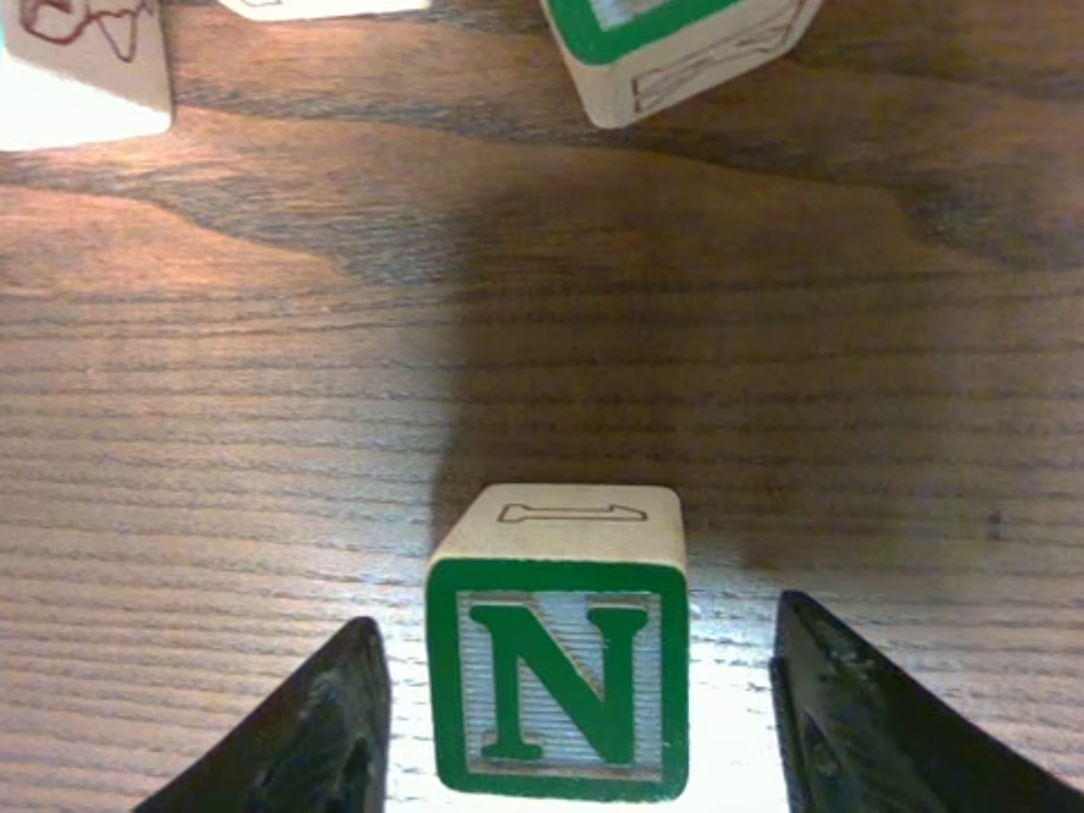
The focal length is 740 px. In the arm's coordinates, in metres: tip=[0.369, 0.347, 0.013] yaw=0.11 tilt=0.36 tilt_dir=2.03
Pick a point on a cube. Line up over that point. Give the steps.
Cube: at (558, 563)
Where the gripper would land: (557, 671)
Error right in the image ~ 0.002 m
Error up in the image ~ 0.019 m
Image right, in the arm's axes = (cos(yaw), sin(yaw)) = (cos(0.11), sin(0.11)) = (0.994, 0.110)
Image up, in the arm's axes = (-sin(yaw), cos(yaw)) = (-0.110, 0.994)
Move = error right * image right + error up * image up = 0.002 * (0.994, 0.110) + 0.019 * (-0.110, 0.994) = (0.000, 0.019) m
Target = tip + move = (0.369, 0.347) + (0.000, 0.019) = (0.369, 0.366) m
Distance to move = sqrt(0.000**2 + 0.019**2) = 0.019 m
Lined up already (within 0.02 m)? 0.019 < 0.02, so yes
